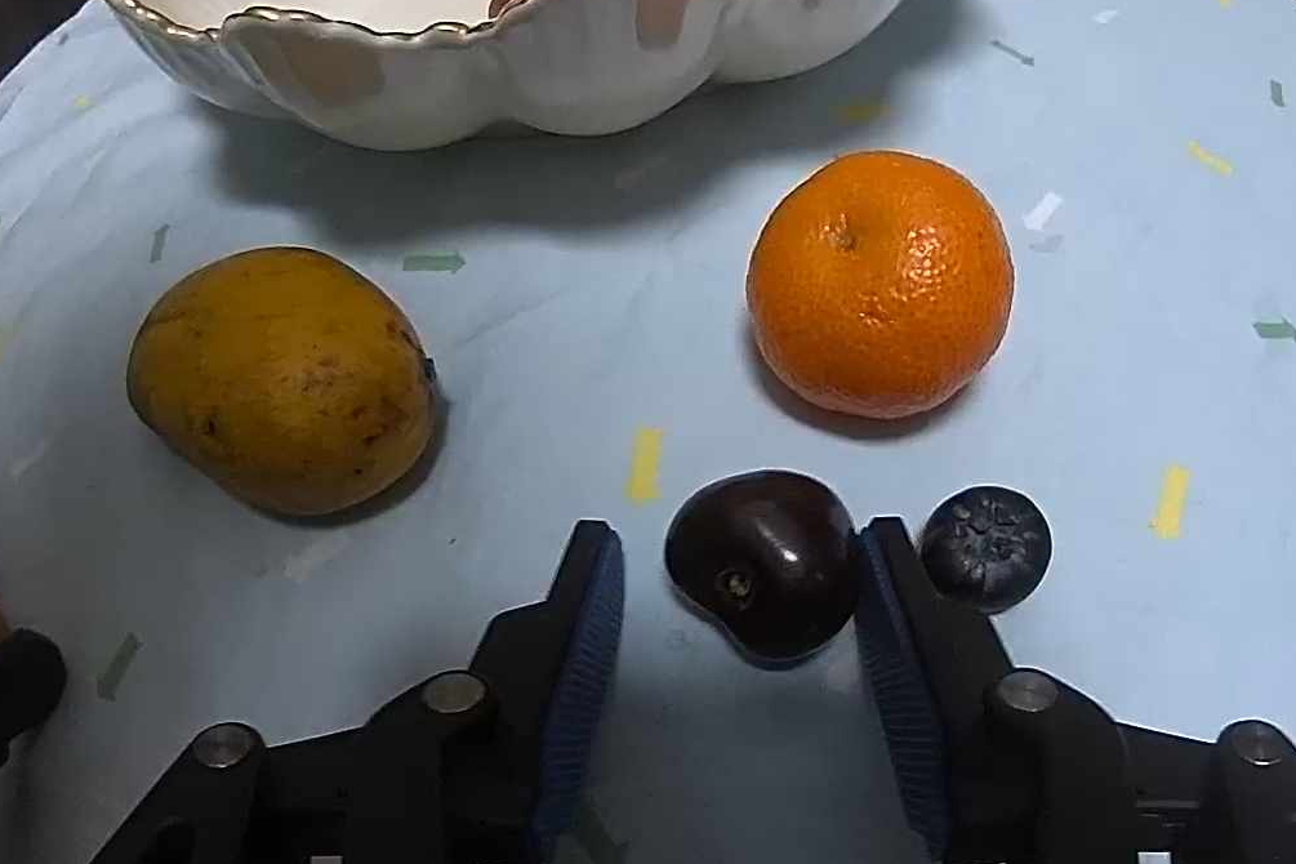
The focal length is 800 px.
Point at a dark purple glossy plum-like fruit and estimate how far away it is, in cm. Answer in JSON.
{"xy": [761, 562], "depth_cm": 10.6}
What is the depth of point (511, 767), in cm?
6.8
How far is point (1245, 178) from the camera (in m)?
0.18
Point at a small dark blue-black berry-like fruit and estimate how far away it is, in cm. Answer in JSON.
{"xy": [987, 549], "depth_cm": 11.6}
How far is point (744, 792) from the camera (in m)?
0.10
